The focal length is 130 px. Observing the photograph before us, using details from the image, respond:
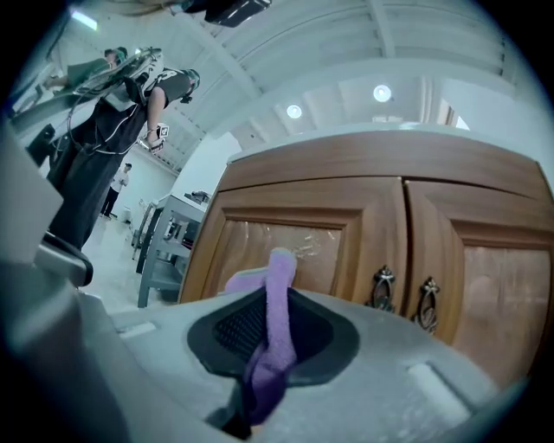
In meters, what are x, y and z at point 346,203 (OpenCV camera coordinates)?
(0.062, -0.017, 0.109)

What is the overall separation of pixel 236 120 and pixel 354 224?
286.5cm

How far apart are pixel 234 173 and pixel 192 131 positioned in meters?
3.743

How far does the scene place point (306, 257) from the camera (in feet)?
0.384

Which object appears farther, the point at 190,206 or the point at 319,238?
the point at 190,206

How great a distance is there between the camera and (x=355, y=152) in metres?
0.122

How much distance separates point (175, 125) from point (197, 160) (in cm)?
148.7

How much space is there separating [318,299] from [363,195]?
95 millimetres

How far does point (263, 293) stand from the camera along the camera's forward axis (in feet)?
0.297

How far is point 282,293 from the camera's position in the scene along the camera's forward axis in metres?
0.090

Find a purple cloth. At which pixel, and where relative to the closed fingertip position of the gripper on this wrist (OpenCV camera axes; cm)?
(275, 329), offset (0.6, 2.6, -2.6)

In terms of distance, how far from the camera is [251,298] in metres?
0.083

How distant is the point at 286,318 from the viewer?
0.083m

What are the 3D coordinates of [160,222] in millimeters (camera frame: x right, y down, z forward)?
(-731, 2, 658)

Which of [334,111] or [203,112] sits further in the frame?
[334,111]

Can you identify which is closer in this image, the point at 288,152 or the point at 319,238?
the point at 319,238

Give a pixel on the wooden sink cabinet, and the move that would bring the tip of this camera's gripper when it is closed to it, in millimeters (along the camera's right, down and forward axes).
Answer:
(286, 243), offset (16, -31, 27)

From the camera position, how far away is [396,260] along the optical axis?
0.242 feet

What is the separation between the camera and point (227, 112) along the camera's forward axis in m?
2.110
